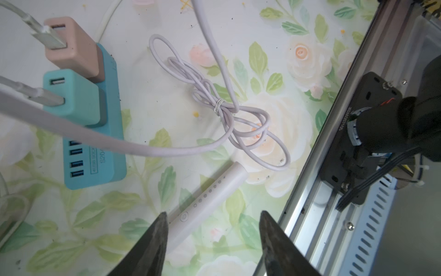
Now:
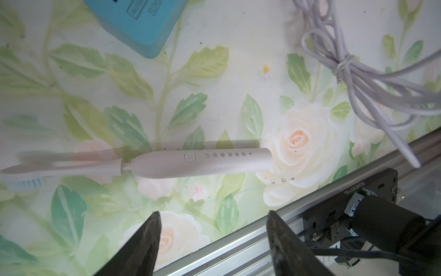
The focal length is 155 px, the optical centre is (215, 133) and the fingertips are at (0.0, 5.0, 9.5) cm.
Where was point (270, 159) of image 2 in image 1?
[243, 168]
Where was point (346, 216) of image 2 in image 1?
[357, 147]
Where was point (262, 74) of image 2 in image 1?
[196, 118]
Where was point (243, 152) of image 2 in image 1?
[219, 180]
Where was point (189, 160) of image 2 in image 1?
[185, 219]
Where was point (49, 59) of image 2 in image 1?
[75, 228]
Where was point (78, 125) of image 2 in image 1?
[110, 253]
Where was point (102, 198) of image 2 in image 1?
out of view
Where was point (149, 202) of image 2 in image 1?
[186, 268]
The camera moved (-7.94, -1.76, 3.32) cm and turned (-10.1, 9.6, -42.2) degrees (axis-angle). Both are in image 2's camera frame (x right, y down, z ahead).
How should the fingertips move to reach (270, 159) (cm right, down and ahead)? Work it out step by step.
Same point in image 1: (243, 168)
Lens distortion: small
Without the rotation = (243, 168) rotated by (10.1, -9.6, 42.2) degrees = (198, 143)
Disparity in x = 198 − 270 = -72 px
Pixels from centre = 198 − 215 = -17 px
Depth = (focal length × move right − pixels from centre × move ahead) ÷ disparity = (155 × (-7.94) − (-17) × 3.32) ÷ (-72) = (-1230.7 − (-56.44)) ÷ (-72) = -1174.26 ÷ (-72) = 16.3 cm
Right of the camera = (x − centre x) × depth ÷ focal length = (270 − 215) × 16.3 ÷ 155 = 5.8 cm
Down from the camera = (y − centre y) × depth ÷ focal length = (159 − 133) × 16.3 ÷ 155 = 2.7 cm
From the fingertips = (right, down, depth) − fingertips = (5.8, 2.7, 16.3) − (0.0, 5.0, 9.5) = (5.8, -2.3, 6.8) cm
Between the fingers? no
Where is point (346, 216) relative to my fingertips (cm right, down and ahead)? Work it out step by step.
Same point in image 1: (357, 147)
Lens distortion: small
Without the rotation = (357, 147) rotated by (10.1, -9.6, 42.2) degrees = (283, 192)
Disparity in x = 283 − 346 = -63 px
Pixels from centre = 283 − 215 = 68 px
Depth = (focal length × move right − pixels from centre × move ahead) ÷ disparity = (155 × (-7.94) − 68 × 3.32) ÷ (-63) = (-1230.7 − 225.76) ÷ (-63) = -1456.46 ÷ (-63) = 23.1 cm
Right of the camera ≈ 19.6 cm
Down from the camera ≈ 11.6 cm
From the fingertips = (right, down, depth) − fingertips = (19.6, 11.6, 23.1) − (0.0, 5.0, 9.5) = (19.6, 6.6, 13.6) cm
Between the fingers? no
